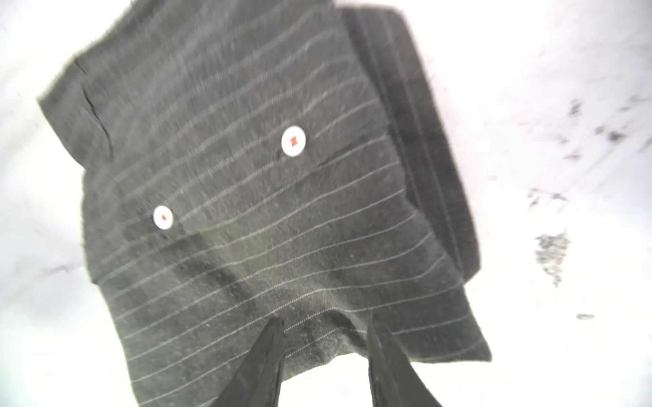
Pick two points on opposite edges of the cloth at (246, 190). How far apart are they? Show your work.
True size ≈ 23.6 cm
Edge pixels: (83, 217), (450, 158)
Apparent size = √((450 - 83)² + (217 - 158)²) = 372 px
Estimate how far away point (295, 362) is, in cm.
13.3
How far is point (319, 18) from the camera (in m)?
0.104
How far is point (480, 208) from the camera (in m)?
0.128
